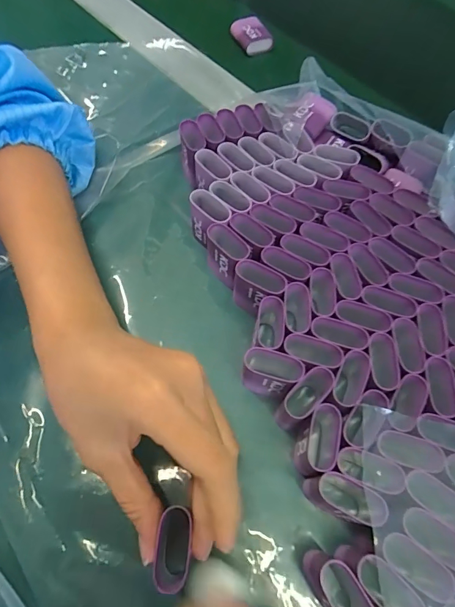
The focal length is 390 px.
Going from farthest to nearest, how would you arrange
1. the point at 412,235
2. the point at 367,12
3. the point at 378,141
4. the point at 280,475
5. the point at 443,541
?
the point at 367,12 > the point at 378,141 > the point at 412,235 > the point at 280,475 > the point at 443,541

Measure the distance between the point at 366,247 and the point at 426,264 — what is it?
40 millimetres

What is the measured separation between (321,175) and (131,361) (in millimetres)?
196

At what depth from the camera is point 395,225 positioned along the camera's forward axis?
0.874ft

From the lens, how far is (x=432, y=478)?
0.644 ft

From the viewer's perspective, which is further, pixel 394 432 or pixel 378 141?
pixel 378 141

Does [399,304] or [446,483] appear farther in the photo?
[399,304]

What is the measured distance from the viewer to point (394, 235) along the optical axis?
264 millimetres

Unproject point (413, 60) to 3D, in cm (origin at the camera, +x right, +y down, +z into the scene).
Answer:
(31.9, -41.5, 66.3)

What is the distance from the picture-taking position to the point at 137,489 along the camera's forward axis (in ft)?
0.628

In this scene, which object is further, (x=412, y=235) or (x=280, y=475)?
(x=412, y=235)

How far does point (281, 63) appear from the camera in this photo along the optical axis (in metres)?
0.421

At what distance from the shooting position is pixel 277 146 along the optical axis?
29.9 cm

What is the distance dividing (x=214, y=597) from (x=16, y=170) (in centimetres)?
26.4

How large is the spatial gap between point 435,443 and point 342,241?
0.133 metres

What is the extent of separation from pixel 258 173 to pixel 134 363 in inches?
6.87

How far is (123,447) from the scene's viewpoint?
0.608ft

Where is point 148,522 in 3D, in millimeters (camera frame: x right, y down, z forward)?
(-39, 108, 190)

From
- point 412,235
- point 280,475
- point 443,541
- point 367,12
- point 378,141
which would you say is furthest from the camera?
point 367,12

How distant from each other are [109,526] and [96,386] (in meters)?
0.104

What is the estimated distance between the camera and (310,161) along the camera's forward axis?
294 mm

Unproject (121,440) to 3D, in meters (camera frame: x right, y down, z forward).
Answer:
(-0.050, 0.065, 0.184)

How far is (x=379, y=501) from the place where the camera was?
7.49 inches
